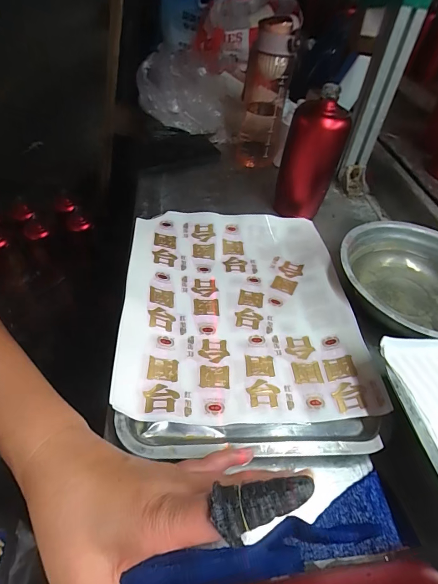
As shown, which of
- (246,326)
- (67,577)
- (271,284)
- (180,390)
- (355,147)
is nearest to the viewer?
(67,577)

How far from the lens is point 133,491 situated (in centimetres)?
19.5

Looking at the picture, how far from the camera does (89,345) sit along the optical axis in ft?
3.210

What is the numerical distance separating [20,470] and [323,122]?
1.644ft

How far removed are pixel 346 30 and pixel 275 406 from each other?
0.926 m

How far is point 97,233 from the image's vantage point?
34.77 inches

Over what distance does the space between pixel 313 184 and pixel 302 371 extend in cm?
30.4

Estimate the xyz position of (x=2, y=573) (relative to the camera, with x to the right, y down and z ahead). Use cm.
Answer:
(-15.1, 19.6, 23.6)

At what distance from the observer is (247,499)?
7.05 inches

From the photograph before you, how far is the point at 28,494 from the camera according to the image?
193mm

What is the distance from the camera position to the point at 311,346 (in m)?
0.387

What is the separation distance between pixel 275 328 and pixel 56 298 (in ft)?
2.448

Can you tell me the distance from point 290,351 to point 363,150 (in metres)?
0.435

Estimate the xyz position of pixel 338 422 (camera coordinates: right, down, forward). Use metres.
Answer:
(0.116, 0.126, 0.328)

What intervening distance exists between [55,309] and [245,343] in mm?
742

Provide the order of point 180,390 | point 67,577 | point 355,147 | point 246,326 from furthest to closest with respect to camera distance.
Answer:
point 355,147 > point 246,326 > point 180,390 > point 67,577

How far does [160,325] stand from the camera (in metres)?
0.380

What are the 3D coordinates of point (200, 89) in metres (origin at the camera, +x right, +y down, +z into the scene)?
(-0.040, -0.438, 0.733)

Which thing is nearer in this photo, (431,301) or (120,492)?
(120,492)

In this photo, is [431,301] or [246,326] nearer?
[246,326]

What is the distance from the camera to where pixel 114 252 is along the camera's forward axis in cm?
90.7

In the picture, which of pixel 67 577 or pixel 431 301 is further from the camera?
pixel 431 301

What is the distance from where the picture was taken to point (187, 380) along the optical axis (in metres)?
0.344
